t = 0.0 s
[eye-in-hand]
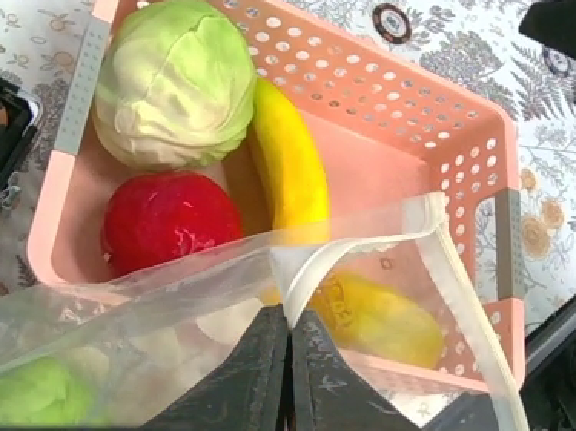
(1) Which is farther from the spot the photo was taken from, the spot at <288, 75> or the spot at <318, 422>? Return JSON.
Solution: {"estimate": "spot at <288, 75>"}
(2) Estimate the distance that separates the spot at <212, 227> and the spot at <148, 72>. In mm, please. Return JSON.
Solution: {"estimate_mm": 85}
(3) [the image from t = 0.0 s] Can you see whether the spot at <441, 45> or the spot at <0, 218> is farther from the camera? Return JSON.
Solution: {"estimate": "spot at <441, 45>"}
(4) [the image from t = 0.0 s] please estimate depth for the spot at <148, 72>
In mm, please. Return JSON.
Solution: {"estimate_mm": 337}
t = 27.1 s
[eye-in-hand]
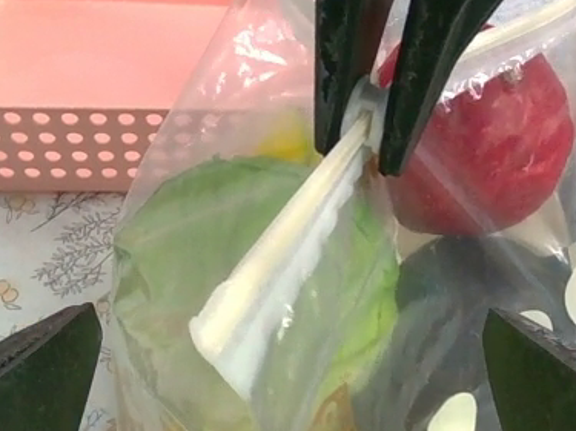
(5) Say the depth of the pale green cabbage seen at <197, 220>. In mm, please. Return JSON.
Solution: {"estimate_mm": 189}
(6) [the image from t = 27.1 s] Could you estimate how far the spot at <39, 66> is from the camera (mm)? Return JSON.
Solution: {"estimate_mm": 473}
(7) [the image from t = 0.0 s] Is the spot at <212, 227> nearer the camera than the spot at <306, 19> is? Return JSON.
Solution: {"estimate": true}
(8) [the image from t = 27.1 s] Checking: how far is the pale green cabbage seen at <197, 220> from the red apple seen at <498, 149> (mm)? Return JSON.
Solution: {"estimate_mm": 85}
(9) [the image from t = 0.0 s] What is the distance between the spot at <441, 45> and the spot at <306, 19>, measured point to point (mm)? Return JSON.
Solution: {"estimate_mm": 232}
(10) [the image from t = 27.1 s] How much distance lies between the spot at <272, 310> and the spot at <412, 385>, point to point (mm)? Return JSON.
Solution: {"estimate_mm": 68}
